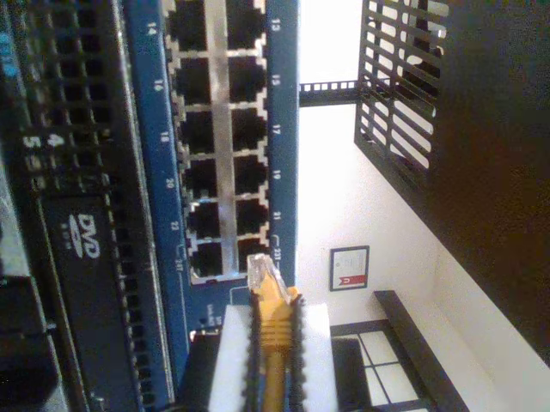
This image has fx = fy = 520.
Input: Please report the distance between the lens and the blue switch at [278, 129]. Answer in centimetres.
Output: Roughly 15.1 centimetres.
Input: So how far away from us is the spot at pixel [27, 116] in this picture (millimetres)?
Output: 124 millimetres from the camera.
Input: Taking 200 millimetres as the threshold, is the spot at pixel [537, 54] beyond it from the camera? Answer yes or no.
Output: Yes.
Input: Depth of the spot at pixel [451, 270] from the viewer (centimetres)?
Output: The depth is 287.3 centimetres.
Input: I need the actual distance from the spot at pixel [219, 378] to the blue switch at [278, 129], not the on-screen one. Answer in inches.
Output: Best guess: 2.8 inches.
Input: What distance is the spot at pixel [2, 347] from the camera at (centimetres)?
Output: It's 15.1 centimetres away.
